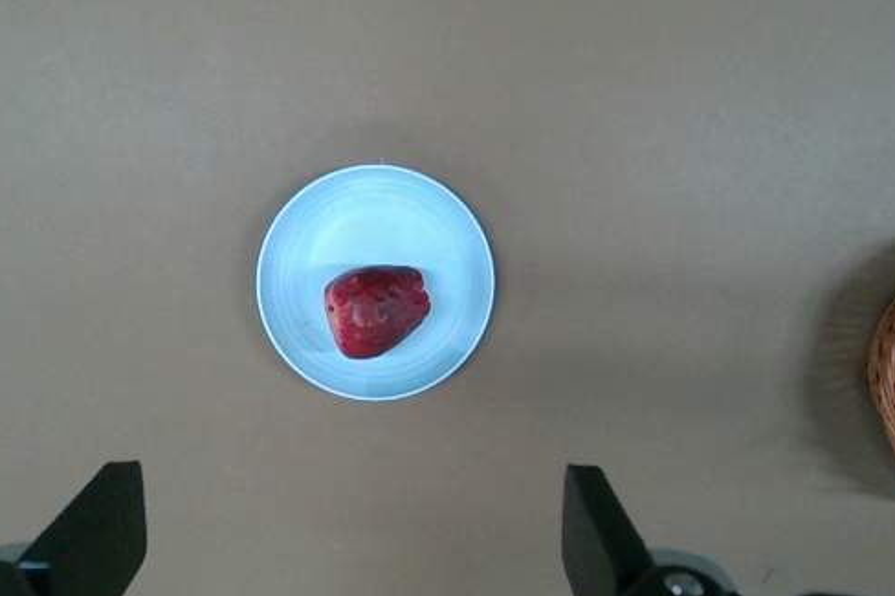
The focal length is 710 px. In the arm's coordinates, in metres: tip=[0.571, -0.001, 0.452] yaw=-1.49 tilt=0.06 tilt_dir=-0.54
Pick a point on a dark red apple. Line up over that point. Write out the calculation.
Dark red apple: at (378, 303)
Going straight down, the gripper lands at: (367, 301)
Error right in the image ~ 0.009 m
Error up in the image ~ -0.002 m
Image right, in the arm's axes = (cos(yaw), sin(yaw)) = (cos(-1.49), sin(-1.49)) = (0.081, -0.997)
Image up, in the arm's axes = (-sin(yaw), cos(yaw)) = (0.997, 0.081)
Move = error right * image right + error up * image up = 0.009 * (0.081, -0.997) + (-0.002) * (0.997, 0.081) = (-0.001, -0.009) m
Goal = tip + move = (0.571, -0.001) + (-0.001, -0.009) = (0.570, -0.010) m
Length of the move = sqrt((-0.001)**2 + (-0.009)**2) = 0.009 m
Lined up already (within 0.02 m)? 0.009 < 0.02, so yes
